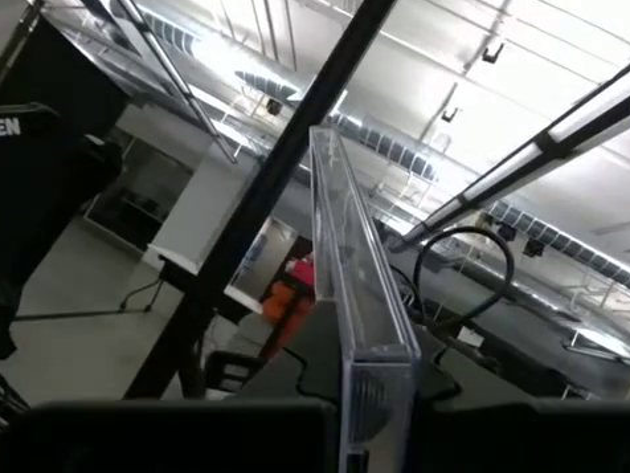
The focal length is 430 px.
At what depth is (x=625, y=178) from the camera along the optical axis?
2965 millimetres

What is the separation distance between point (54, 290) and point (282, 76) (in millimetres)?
2717

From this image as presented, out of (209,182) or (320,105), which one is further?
(209,182)

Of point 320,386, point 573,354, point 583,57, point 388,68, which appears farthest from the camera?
point 573,354

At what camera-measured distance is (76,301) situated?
3.68 meters

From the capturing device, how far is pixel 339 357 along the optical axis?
0.231ft

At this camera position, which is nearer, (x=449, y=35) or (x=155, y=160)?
(x=449, y=35)

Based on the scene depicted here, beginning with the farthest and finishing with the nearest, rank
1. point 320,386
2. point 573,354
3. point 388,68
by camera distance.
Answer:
point 573,354
point 388,68
point 320,386

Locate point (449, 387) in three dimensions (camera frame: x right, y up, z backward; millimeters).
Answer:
(19, -22, -62)

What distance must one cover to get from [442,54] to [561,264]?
2727 millimetres

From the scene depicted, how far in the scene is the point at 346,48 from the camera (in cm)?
59.4

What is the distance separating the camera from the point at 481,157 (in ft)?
11.41

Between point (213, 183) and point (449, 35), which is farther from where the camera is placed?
point (213, 183)

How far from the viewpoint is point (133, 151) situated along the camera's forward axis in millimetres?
4778

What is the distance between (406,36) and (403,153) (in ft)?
3.43

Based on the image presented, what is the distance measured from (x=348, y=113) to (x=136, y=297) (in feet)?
9.64

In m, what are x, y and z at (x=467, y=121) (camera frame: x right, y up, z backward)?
(1.143, 0.863, -3.211)

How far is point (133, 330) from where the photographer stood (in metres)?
3.87

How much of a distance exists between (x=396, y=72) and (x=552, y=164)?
1.43 m

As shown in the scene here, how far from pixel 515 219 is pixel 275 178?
3844 millimetres

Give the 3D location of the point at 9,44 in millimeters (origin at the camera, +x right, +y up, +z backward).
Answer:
(-1458, 916, -1995)

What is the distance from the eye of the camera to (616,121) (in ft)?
4.98

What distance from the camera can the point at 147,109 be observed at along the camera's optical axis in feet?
15.81
